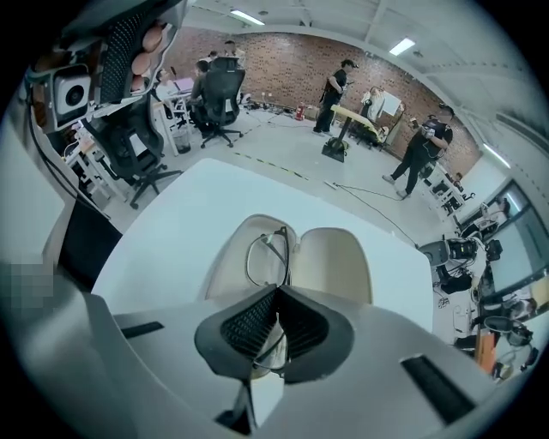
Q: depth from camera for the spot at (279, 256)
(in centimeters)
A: 15 cm
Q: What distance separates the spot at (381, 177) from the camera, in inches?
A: 75 in
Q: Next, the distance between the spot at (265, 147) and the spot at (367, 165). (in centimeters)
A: 186 cm
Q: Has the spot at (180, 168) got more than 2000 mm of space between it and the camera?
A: no
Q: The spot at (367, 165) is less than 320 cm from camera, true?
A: yes
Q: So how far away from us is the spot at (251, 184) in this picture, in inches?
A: 9 in
